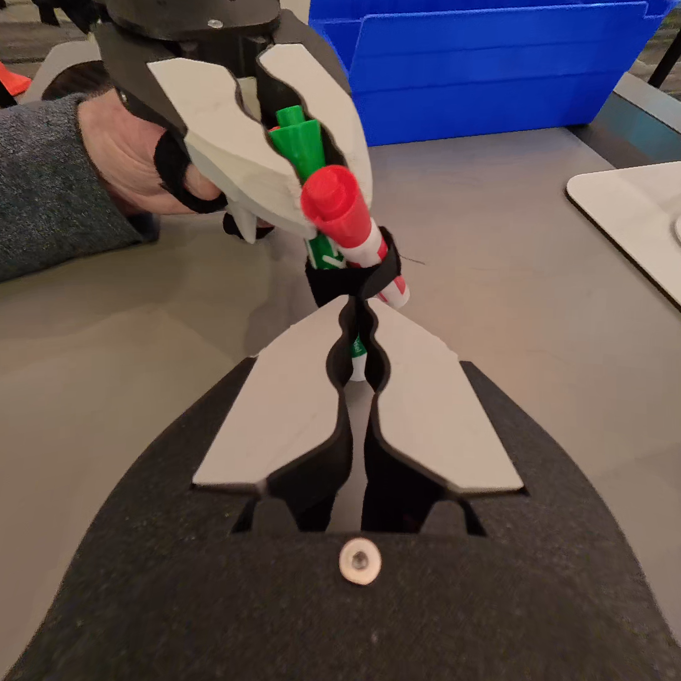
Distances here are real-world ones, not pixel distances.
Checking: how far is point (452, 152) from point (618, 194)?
Around 152 mm
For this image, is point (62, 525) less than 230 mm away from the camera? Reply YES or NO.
YES
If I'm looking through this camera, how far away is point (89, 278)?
Around 241 mm
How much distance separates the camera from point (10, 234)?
Around 215 mm
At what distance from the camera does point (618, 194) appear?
Around 277 mm
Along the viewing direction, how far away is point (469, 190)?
Around 290 mm
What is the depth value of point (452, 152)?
Around 325 mm
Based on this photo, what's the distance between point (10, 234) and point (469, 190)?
Around 333 mm
